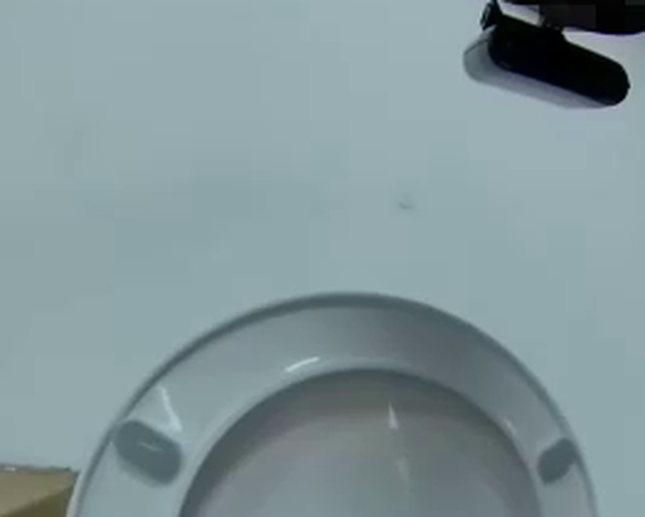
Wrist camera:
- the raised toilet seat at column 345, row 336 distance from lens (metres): 0.227
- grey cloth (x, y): not found
